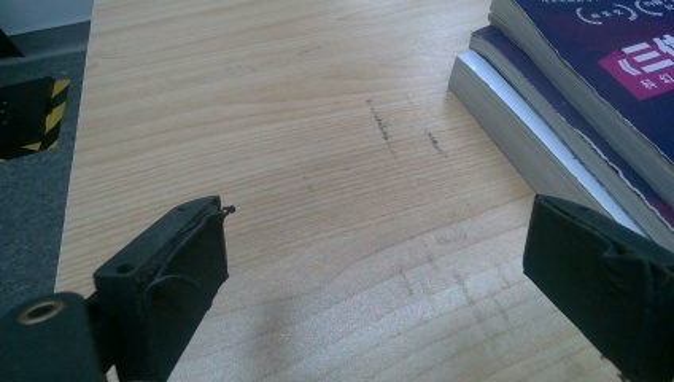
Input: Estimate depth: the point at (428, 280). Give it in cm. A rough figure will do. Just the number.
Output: 13
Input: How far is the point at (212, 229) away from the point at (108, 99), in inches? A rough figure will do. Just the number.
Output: 6
